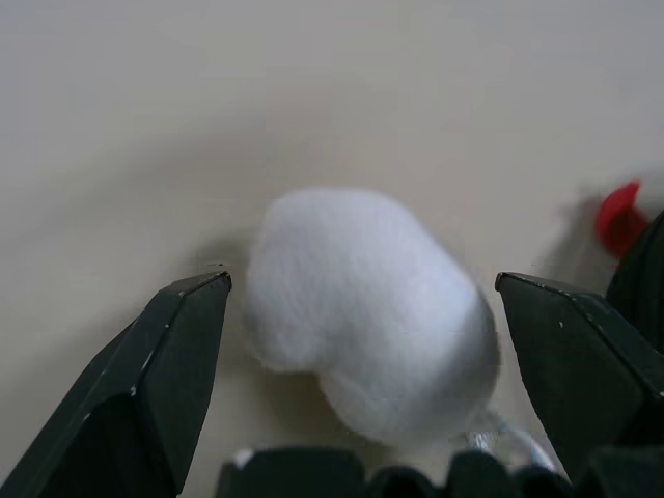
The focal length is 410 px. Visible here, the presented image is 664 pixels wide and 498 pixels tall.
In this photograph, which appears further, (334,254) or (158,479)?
(334,254)

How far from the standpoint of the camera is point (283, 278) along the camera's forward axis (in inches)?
3.50

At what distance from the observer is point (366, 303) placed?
86 millimetres

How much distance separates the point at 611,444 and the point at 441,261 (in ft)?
0.142

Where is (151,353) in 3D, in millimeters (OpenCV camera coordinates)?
(-28, 16, 63)

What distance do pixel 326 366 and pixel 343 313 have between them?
1.4 cm

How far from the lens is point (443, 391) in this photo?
0.277 ft

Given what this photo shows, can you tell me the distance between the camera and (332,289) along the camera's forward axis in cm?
8.8

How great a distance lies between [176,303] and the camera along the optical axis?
2.86 inches

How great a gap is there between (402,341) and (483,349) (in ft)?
0.059

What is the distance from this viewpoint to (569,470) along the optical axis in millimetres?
71

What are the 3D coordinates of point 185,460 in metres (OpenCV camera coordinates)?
(-0.025, 0.036, 0.070)

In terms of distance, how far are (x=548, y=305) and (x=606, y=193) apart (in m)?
0.095

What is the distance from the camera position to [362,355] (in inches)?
3.40

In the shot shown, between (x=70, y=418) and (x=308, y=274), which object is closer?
(x=70, y=418)

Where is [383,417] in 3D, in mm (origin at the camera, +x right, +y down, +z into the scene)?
(11, 36, 87)

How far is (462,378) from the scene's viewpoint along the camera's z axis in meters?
0.084

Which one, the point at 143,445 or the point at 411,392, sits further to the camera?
the point at 411,392

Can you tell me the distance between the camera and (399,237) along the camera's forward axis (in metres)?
0.091

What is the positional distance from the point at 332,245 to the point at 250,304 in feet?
0.074

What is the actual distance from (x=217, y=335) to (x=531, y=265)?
0.102m
